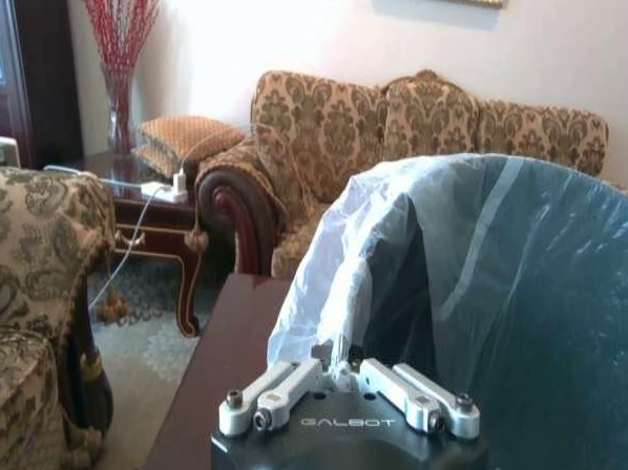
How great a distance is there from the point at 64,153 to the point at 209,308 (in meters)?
1.300

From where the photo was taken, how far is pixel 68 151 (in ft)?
7.063

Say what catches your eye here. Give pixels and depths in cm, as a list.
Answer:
- trash bin [525, 321]: 25.3 cm

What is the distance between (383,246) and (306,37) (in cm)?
211.3

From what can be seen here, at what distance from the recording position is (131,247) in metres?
1.527

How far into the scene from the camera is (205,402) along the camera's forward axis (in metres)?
0.594

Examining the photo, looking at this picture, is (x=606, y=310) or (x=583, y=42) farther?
(x=583, y=42)

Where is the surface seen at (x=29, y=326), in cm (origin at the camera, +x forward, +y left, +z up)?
(83.0, 69.0, -16.8)

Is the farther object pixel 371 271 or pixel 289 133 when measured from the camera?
pixel 289 133

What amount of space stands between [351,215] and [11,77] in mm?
2292

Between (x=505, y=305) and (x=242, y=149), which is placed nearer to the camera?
(x=505, y=305)

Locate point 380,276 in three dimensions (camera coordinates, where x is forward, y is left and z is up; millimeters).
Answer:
(231, -46, -21)

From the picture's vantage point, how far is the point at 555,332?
247mm

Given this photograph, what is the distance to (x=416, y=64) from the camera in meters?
2.147

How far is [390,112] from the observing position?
6.393 feet

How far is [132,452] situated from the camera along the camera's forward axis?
1.112 meters

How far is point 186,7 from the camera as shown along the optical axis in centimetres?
209.6

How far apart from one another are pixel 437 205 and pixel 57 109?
97.38 inches
